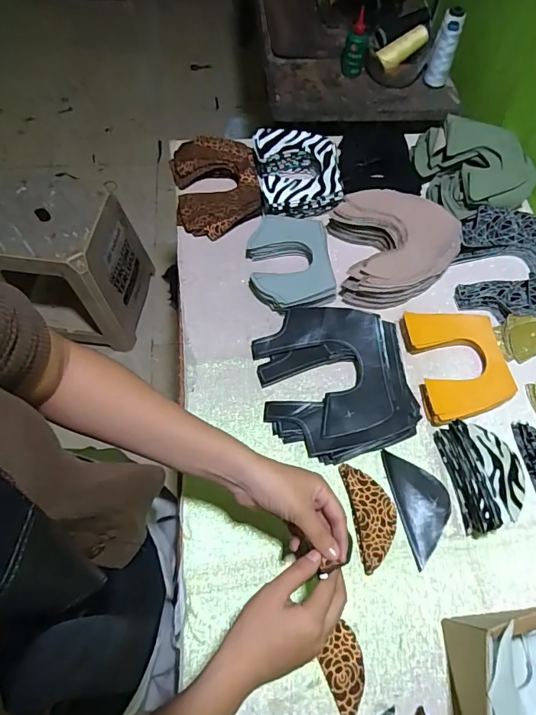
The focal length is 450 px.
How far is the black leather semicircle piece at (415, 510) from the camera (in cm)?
54.2
